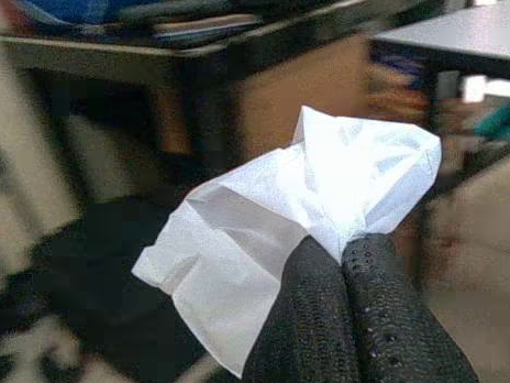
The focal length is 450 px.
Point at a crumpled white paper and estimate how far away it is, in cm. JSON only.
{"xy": [298, 210], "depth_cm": 9.9}
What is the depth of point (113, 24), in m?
0.862
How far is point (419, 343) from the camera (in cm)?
6.2
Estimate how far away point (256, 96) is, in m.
0.833
